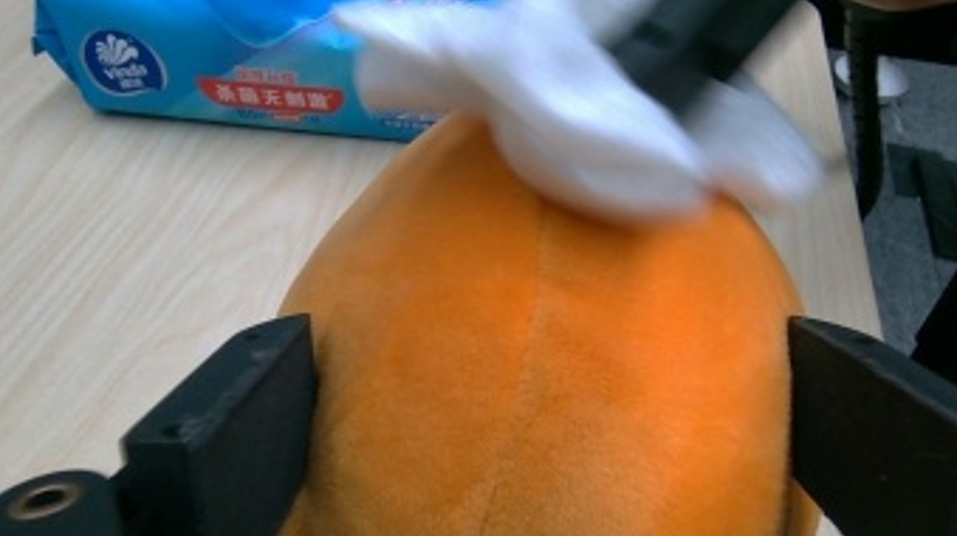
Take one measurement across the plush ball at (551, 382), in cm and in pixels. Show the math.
Real span ≈ 6.6 cm
Opposite edges: (324, 378), (790, 388)
Apparent span = √((790 - 324)² + (388 - 378)²) = 466 px
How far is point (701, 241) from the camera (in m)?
0.08
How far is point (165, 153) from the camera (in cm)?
26.8
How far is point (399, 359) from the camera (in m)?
0.08
